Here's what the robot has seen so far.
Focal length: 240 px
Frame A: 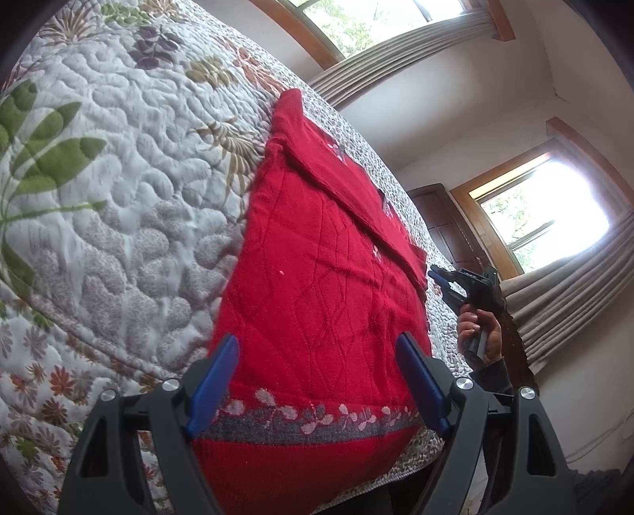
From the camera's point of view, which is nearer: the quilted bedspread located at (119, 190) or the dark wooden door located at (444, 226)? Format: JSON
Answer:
{"estimate": "quilted bedspread"}
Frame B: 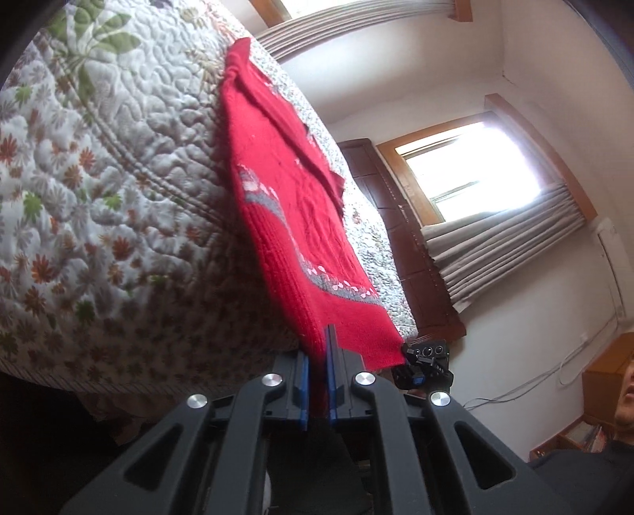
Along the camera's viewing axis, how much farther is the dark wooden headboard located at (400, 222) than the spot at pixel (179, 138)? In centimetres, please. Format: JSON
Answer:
{"estimate_cm": 145.9}
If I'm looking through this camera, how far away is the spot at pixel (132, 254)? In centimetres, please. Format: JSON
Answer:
{"estimate_cm": 11.9}
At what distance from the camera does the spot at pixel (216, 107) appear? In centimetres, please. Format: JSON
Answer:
{"estimate_cm": 20.4}
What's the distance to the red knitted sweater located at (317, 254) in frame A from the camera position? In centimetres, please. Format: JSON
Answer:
{"estimate_cm": 22.4}
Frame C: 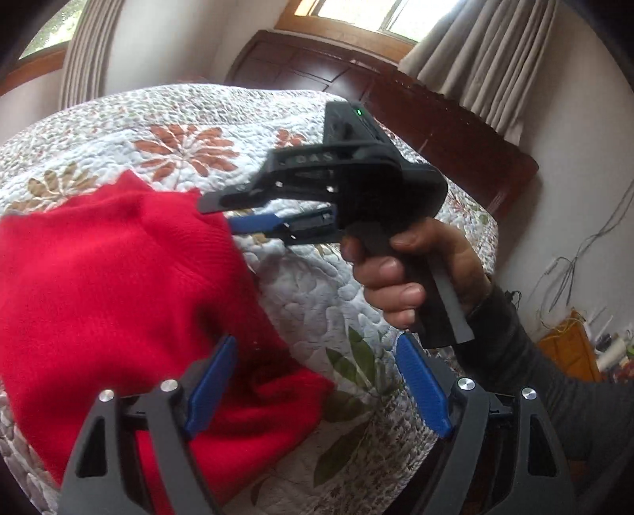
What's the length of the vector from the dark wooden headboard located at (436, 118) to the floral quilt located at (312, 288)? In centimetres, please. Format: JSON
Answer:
{"estimate_cm": 101.5}
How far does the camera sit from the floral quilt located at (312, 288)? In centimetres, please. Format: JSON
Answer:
{"estimate_cm": 22.9}
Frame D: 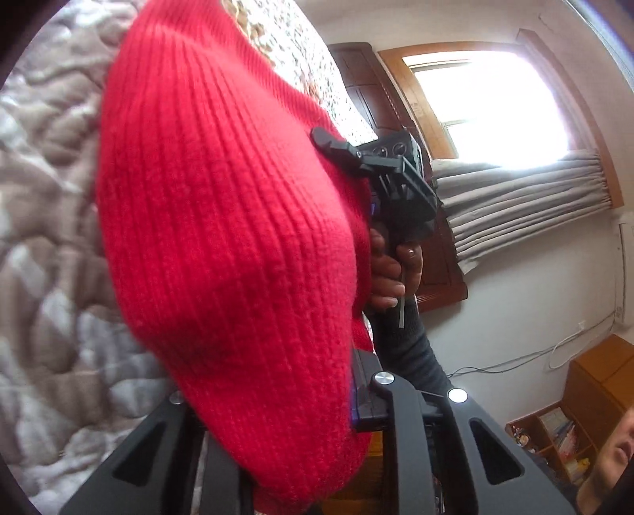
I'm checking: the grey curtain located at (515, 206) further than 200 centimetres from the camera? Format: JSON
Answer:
{"estimate": false}
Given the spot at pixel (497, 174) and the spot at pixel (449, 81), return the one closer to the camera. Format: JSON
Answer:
{"estimate": "spot at pixel (497, 174)"}
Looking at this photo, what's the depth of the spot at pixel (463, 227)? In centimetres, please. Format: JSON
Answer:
{"estimate_cm": 104.6}
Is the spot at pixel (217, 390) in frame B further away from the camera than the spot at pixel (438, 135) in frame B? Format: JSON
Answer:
{"estimate": false}
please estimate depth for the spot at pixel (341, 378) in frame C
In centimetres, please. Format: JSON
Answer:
{"estimate_cm": 18.5}
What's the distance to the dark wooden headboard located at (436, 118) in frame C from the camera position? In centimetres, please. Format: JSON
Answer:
{"estimate_cm": 80.0}
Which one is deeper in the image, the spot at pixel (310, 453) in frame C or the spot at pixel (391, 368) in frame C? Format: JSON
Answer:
{"estimate": "spot at pixel (391, 368) in frame C"}
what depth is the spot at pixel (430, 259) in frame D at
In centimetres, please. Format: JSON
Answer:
{"estimate_cm": 114.4}
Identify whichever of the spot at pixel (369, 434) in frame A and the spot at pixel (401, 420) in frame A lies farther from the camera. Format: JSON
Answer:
{"estimate": "spot at pixel (401, 420) in frame A"}
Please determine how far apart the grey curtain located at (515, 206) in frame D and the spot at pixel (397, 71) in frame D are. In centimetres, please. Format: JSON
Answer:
{"estimate_cm": 112.5}
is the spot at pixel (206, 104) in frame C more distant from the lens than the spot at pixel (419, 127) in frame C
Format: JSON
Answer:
{"estimate": false}
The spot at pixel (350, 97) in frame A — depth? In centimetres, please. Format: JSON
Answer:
{"estimate_cm": 154.5}
